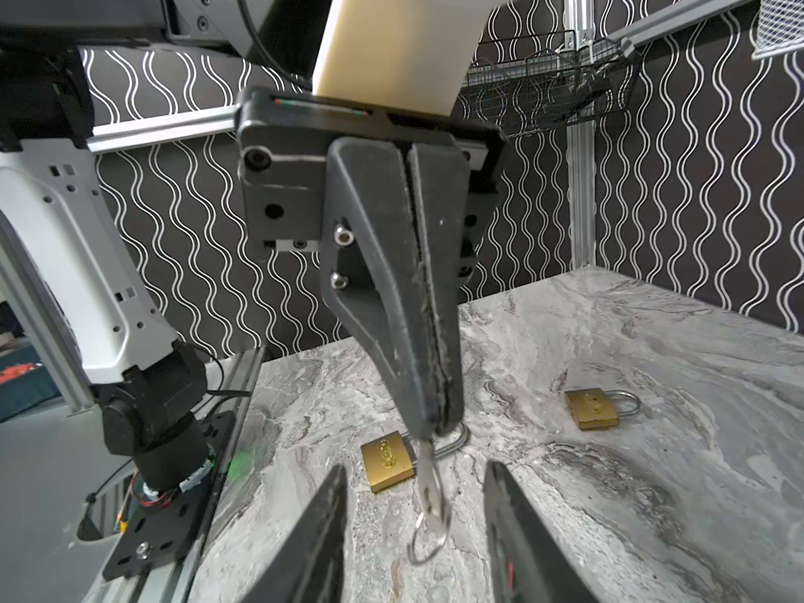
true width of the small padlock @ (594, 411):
1.5 inches
